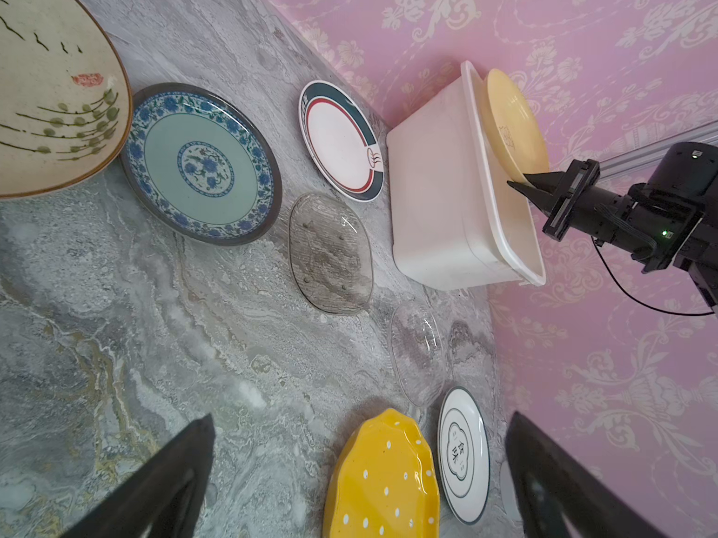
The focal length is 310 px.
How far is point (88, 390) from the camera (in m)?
0.206
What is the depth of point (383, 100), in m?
0.627
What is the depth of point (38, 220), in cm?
20.9
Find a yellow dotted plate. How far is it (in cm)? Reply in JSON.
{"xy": [383, 484], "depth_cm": 36.9}
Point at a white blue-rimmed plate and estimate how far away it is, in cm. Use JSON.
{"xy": [197, 155], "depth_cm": 30.2}
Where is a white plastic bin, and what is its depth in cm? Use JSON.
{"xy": [461, 219], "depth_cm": 47.7}
